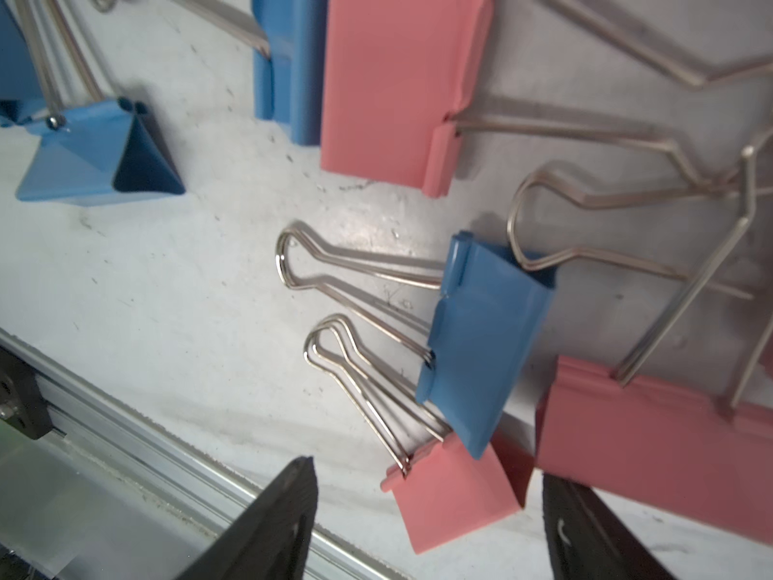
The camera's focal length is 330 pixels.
Relative to the hand, does the small blue clip at (483, 340) fall on the left or right?
Answer: Right.
In the wrist-mounted camera's picture, how far above or below the tool's aim does the small blue clip at (483, 340) appear, in cm?
Answer: 4.4 cm up.
I need to line up with the pink clip at (458, 501). How far sideways, in cm?
Answer: 0.9 cm to the right.
